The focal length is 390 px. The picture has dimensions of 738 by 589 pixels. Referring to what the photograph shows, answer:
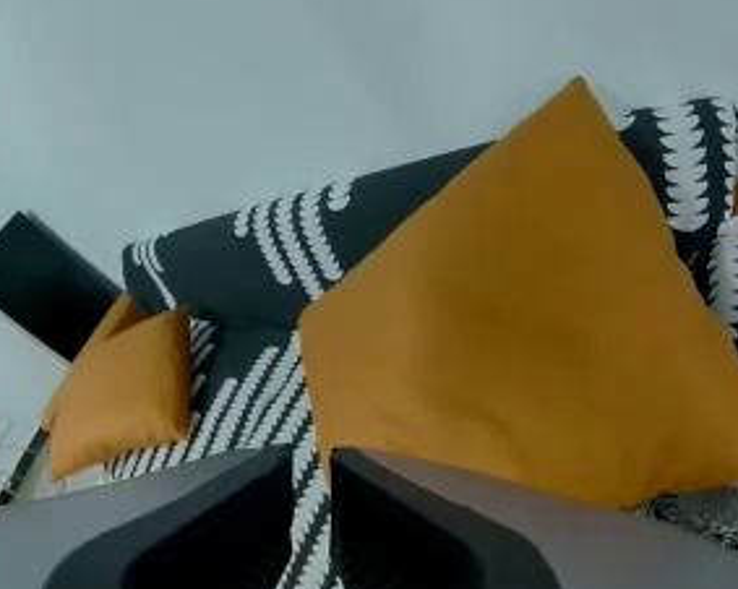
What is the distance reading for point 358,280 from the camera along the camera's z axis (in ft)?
1.75

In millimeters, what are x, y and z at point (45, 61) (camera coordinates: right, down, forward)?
(-673, -486, 580)

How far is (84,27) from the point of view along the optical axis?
490mm

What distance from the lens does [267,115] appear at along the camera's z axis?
56.5 cm

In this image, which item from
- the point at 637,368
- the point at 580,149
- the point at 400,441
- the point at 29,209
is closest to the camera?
the point at 637,368

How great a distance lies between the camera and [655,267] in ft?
0.97

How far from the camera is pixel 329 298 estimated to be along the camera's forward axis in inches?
23.02

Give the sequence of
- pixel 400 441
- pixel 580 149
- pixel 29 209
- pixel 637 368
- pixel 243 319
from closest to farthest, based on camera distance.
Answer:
pixel 637 368
pixel 580 149
pixel 400 441
pixel 243 319
pixel 29 209

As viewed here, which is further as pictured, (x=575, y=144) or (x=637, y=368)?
(x=575, y=144)

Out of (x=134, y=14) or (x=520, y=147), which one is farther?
(x=134, y=14)

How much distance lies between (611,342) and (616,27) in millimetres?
310

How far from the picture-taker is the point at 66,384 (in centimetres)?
97.1

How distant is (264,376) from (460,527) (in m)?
0.84

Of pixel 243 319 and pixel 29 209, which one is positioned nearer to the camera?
pixel 243 319

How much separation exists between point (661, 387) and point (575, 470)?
0.321ft

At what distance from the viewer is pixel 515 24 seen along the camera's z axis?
360 mm

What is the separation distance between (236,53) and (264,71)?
0.167 feet

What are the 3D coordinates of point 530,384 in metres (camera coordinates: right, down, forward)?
(0.143, 0.080, 0.346)

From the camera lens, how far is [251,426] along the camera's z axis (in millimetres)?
778

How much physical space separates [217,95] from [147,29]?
0.518 feet

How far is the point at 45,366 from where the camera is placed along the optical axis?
1.97 metres

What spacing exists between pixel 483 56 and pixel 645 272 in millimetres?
285

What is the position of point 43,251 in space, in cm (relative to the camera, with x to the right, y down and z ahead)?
(-140.5, -15.7, 137.1)
